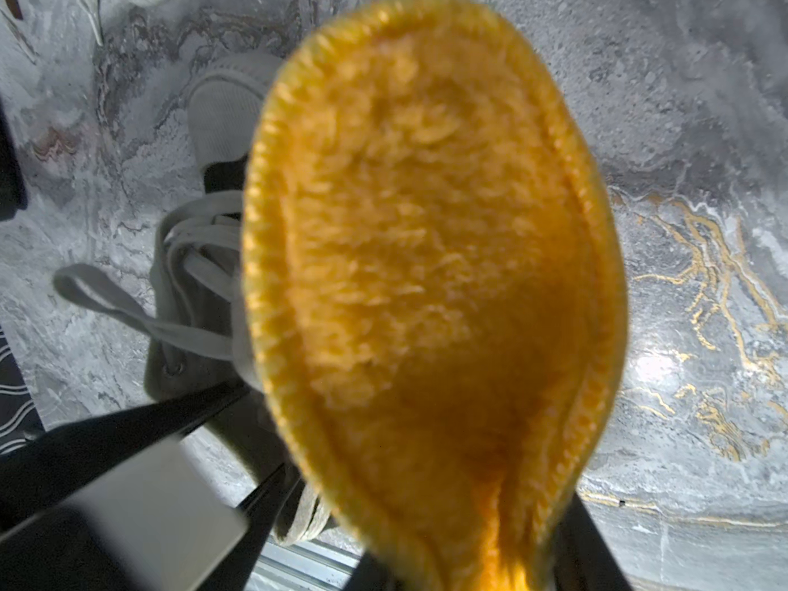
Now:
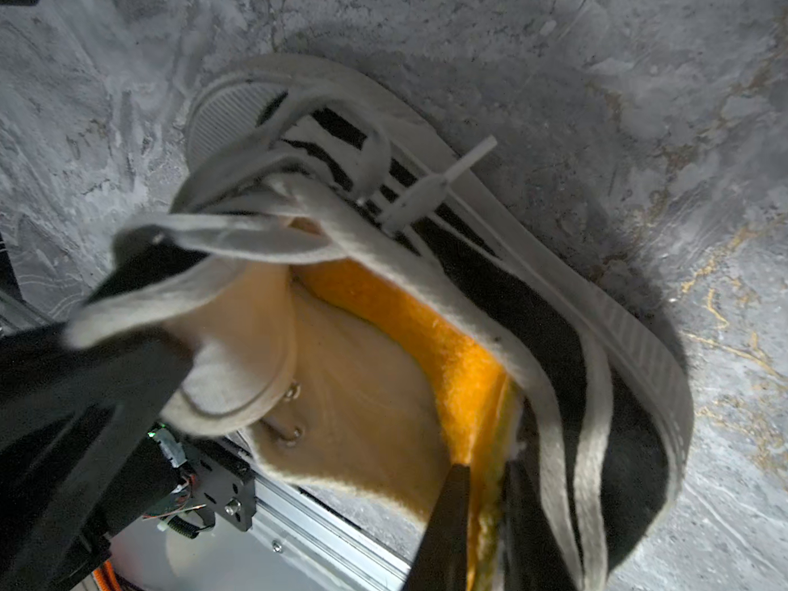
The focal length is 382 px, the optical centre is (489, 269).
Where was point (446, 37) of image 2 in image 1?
[188, 153]
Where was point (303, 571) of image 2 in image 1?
[259, 588]
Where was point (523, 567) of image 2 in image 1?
on the gripper
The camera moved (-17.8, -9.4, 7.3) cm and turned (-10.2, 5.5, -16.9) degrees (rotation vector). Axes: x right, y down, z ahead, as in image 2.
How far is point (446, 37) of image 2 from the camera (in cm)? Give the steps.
Match in image 1: (188, 153)
Lens distortion: small, but non-square pixels can throw off triangulation
Depth by eye ≈ 14.9 cm
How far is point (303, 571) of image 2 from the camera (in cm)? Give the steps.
Match in image 1: (259, 588)
Lens distortion: small, but non-square pixels can throw off triangulation
Depth by eye ≈ 32.5 cm
